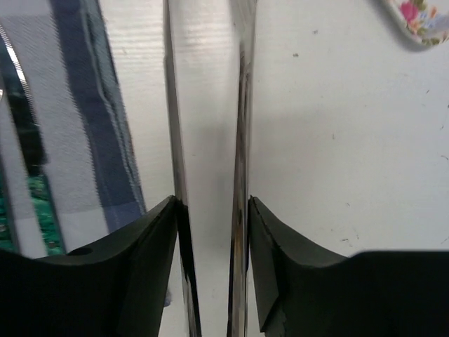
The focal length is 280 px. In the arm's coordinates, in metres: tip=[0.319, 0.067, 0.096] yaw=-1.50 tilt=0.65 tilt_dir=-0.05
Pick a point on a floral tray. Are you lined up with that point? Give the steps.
Floral tray: pixel (423, 19)
Going straight down, the gripper lands at: (208, 169)
Gap right in the image ≈ 0.166 m
Gap up in the image ≈ 0.118 m
Image right, in the arm's axes = (cos(yaw), sin(yaw)) = (cos(-1.50), sin(-1.50)) = (0.071, -0.997)
Image up, in the arm's axes = (-sin(yaw), cos(yaw)) = (0.997, 0.071)
Move = gap right × image right + gap up × image up = 0.166 × (0.071, -0.997) + 0.118 × (0.997, 0.071) = (0.129, -0.157) m
Target = tip + move = (0.319, 0.067) + (0.129, -0.157) = (0.448, -0.090) m
Length of the move = √(0.129² + (-0.157)²) = 0.203 m
Lined up (within 0.02 m)? 0.203 ≥ 0.02, so no
